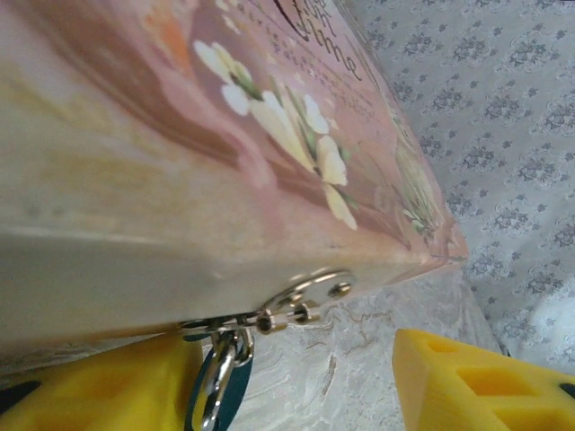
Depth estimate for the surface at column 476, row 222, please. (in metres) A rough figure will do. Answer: ~0.61 m
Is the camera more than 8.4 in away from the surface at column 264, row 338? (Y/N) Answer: N
